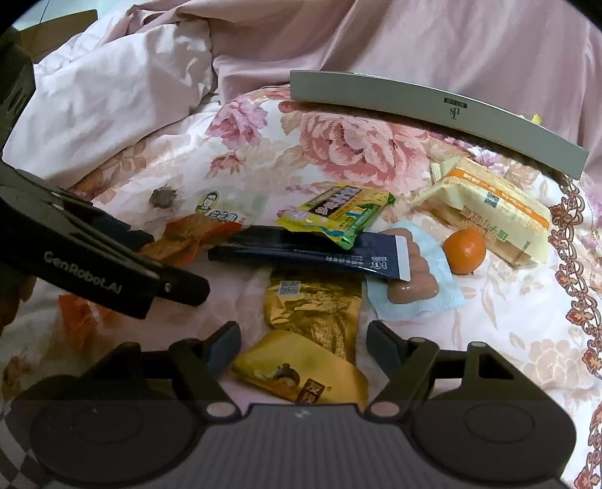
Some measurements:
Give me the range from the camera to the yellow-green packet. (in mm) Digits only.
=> 196
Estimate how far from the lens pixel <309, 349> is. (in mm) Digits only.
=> 128
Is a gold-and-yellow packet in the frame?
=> yes
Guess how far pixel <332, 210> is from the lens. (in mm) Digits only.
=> 196
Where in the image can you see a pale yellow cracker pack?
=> <489, 211>
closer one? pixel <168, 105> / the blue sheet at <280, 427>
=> blue sheet not found
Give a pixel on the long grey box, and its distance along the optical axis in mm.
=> <433, 109>, 222 mm
